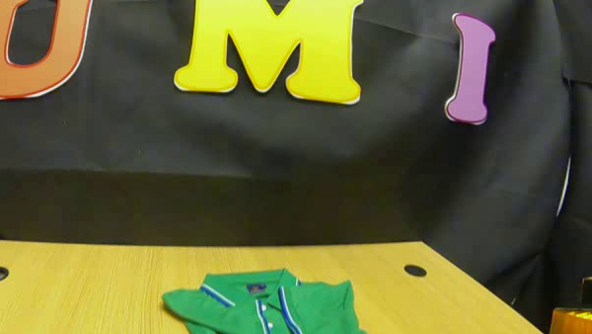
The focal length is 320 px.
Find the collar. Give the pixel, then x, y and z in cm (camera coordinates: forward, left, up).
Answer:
[261,290], at (47.3, 4.8, -22.4)

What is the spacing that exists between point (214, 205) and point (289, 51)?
13.34 inches

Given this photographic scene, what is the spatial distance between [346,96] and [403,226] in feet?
1.210

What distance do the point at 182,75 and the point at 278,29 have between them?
0.623ft

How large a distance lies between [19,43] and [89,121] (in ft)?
0.750

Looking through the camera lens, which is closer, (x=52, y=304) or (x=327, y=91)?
(x=52, y=304)

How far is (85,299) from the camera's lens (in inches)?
13.87

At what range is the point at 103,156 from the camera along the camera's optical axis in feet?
1.501

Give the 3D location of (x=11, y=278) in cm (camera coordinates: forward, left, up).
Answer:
(33.0, 46.0, -19.8)

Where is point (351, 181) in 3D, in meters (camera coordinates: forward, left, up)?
(0.633, -0.114, -0.030)

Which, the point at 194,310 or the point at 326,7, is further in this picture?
the point at 326,7

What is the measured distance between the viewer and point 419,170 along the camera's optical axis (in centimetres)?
67.3

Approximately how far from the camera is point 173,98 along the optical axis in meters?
0.478

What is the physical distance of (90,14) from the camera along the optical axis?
1.298 ft

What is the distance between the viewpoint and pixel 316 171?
59.8 centimetres

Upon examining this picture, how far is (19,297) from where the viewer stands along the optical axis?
0.973ft

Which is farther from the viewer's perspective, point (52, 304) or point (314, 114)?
point (314, 114)

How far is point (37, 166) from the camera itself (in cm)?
41.4
